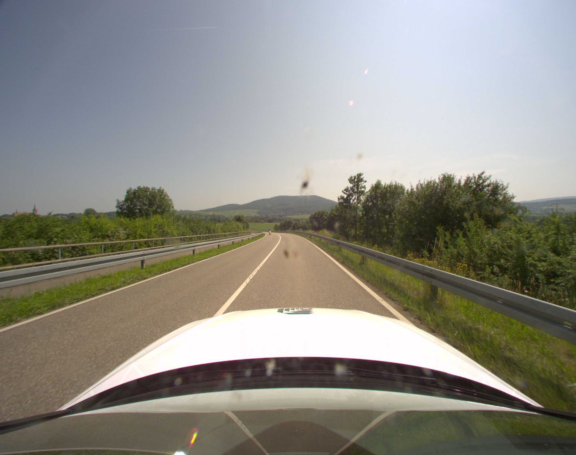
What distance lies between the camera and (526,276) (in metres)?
5.18

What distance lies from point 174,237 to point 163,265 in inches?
394

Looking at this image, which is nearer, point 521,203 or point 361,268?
point 361,268

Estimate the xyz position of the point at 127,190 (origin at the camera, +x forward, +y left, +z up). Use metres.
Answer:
(18.93, 14.47, 3.10)

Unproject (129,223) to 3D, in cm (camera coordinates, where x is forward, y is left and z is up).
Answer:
(1582, 1194, 19)

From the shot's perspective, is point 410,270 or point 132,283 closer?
point 410,270

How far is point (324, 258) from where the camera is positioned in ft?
32.9

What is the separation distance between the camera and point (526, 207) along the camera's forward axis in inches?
310

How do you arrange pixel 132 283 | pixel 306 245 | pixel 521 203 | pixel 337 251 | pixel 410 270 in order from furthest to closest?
pixel 306 245
pixel 337 251
pixel 521 203
pixel 132 283
pixel 410 270

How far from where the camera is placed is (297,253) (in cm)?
1227

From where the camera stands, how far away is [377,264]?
7.77 meters

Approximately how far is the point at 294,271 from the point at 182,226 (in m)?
16.7

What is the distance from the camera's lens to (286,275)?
22.0 feet

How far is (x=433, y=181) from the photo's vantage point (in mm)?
10135

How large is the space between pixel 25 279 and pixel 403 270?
7861mm

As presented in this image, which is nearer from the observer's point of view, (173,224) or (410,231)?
(410,231)

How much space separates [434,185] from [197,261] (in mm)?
11339

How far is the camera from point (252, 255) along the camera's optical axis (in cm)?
1192

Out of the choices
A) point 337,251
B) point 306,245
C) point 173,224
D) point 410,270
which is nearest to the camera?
point 410,270

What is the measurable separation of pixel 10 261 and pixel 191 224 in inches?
558

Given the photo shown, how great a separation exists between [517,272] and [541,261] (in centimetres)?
52

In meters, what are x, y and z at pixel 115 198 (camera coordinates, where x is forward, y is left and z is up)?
(18.53, 15.17, 2.35)

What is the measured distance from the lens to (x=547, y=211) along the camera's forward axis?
5627 millimetres
